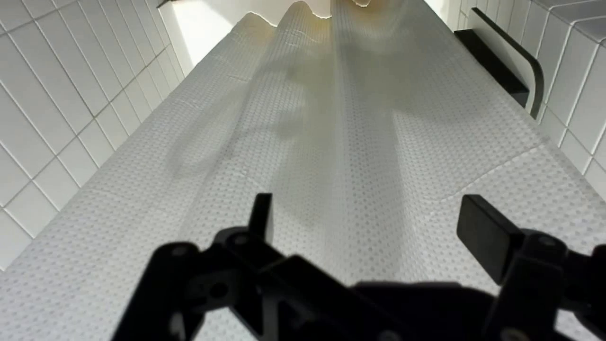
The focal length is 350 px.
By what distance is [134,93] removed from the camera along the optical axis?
1.00 meters

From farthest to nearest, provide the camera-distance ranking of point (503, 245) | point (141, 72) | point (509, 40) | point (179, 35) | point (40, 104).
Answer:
point (179, 35)
point (141, 72)
point (40, 104)
point (509, 40)
point (503, 245)

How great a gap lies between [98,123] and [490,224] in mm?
932

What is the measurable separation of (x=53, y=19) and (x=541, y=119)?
1.00m

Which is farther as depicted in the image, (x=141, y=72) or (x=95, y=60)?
(x=141, y=72)

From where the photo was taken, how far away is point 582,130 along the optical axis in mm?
520

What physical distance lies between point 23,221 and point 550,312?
2.706ft

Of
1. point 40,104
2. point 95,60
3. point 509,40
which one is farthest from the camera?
point 95,60

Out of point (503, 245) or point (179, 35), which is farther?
point (179, 35)

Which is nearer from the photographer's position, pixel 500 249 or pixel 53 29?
pixel 500 249

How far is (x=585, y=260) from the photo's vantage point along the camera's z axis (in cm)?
11.3

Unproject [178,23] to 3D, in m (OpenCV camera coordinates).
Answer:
(-0.422, -0.497, 1.178)

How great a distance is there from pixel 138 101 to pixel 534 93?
38.26 inches

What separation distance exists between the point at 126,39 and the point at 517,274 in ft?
3.68

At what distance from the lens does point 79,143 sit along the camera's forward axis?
796mm

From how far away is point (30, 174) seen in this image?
2.202 feet

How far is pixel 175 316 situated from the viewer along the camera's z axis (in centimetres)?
8.3

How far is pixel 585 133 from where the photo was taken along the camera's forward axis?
51.3 cm

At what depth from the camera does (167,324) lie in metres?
0.08

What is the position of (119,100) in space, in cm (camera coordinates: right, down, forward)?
(-49.8, -18.9, 94.2)

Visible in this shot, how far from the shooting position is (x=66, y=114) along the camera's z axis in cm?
76.6

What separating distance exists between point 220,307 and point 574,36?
0.66 meters

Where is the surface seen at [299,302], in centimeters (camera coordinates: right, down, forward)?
(-0.1, 3.1, 8.2)
